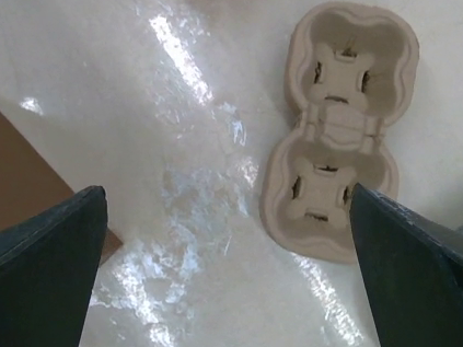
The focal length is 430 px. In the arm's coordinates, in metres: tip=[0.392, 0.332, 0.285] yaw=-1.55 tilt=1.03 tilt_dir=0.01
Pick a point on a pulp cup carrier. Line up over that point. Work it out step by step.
Pulp cup carrier: at (342, 137)
Going straight down, the gripper lands at: (222, 204)
Gap right in the picture ~ 0.096 m
Gap up in the picture ~ 0.053 m
Picture right, in the arm's axes = (cos(yaw), sin(yaw)) = (cos(-1.55), sin(-1.55)) = (0.021, -1.000)
Picture up, in the arm's axes = (-sin(yaw), cos(yaw)) = (1.000, 0.021)
Move = gap right * picture right + gap up * picture up = 0.096 * (0.021, -1.000) + 0.053 * (1.000, 0.021) = (0.055, -0.095) m
Goal = tip + move = (0.392, 0.332) + (0.055, -0.095) = (0.447, 0.237) m
Length of the move = sqrt(0.055**2 + (-0.095)**2) = 0.110 m
Lined up already (within 0.02 m)? 0.110 >= 0.02, so no
